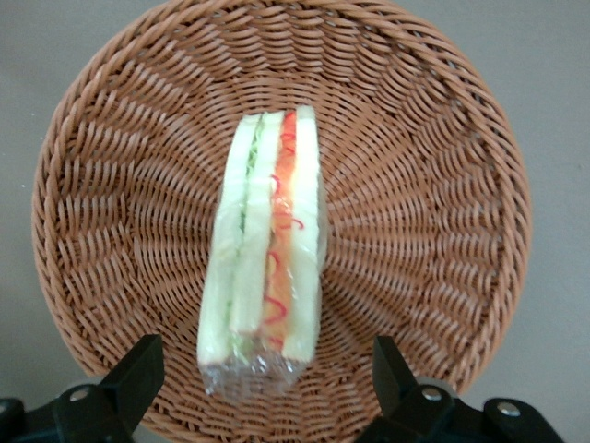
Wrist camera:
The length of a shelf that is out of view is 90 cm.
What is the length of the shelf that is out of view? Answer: The length of the shelf is 90 cm.
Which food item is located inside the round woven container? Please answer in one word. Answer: Sandwich
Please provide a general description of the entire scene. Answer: A round, brown wicker basket rests on a plain grey surface and is viewed from above. Inside it lies a wrapped sandwich with white bread and green and orange fillings. Two black gripper fingers are visible at the lower edge of the photo.
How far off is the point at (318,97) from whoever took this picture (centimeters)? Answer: about 23.6 centimeters
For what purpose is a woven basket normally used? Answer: A woven basket is normally used for holding or carrying items.
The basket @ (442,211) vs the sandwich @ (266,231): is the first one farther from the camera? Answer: yes
